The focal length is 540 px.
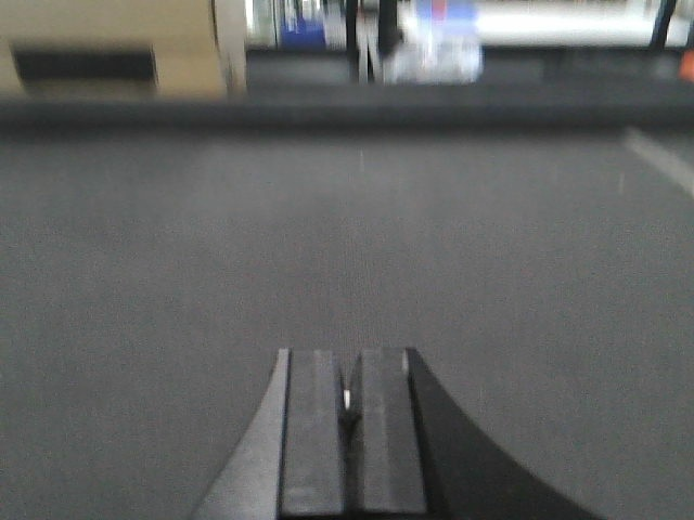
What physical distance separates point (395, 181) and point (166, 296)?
1.321 feet

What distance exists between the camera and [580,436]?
43.1 centimetres

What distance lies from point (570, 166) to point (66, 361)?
0.784 metres

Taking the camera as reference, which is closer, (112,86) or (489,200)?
(489,200)

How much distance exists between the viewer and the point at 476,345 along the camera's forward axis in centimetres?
52.1

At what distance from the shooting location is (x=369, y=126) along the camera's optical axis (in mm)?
1006

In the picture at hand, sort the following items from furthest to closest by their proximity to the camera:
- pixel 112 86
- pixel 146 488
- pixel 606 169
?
pixel 112 86, pixel 606 169, pixel 146 488

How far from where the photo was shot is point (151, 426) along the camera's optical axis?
1.445 feet

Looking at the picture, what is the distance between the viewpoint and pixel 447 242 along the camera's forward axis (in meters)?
0.680

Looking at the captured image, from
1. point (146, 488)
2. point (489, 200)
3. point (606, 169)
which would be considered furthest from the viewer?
point (606, 169)

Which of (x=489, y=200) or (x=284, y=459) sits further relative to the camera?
(x=489, y=200)

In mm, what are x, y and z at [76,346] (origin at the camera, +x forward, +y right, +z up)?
(524, -261, -102)

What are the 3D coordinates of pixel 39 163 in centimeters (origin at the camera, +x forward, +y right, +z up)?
(92.8, -52.5, 13.6)

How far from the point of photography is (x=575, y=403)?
1.507 ft

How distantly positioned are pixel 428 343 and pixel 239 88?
2.639ft

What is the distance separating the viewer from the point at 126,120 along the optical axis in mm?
983

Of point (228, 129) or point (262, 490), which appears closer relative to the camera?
point (262, 490)

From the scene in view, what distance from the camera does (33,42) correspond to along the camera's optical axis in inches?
36.74

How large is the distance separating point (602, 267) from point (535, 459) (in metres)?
0.310

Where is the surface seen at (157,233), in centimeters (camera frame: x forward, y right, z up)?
(71.0, -24.7, 1.1)

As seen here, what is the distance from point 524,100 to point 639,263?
45.4 centimetres

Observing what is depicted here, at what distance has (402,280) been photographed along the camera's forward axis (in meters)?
0.609

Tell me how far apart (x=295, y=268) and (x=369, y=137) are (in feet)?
1.467
